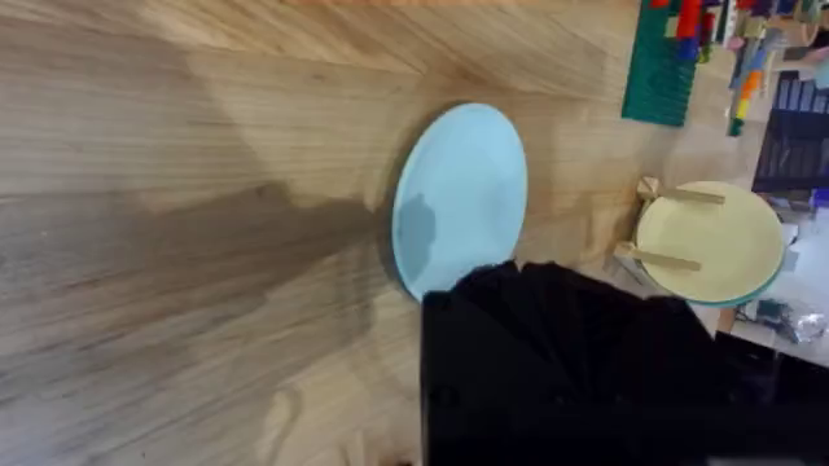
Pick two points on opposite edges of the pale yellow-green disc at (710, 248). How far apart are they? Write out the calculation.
Actual size: about 11.4 cm
Edges: (710, 181), (710, 302)
Size in pixels = 302 - 181 = 121 px
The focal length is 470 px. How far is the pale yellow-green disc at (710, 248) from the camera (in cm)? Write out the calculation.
Distance from the camera = focal length * actual size / size in pixels = 470 * 11.4 / 121 = 44.3 cm
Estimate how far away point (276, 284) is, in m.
0.19
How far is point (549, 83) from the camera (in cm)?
30.8
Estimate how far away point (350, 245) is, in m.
0.22
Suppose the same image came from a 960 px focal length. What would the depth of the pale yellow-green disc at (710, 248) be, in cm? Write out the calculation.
Distance from the camera = focal length * actual size / size in pixels = 960 * 11.4 / 121 = 90.4 cm
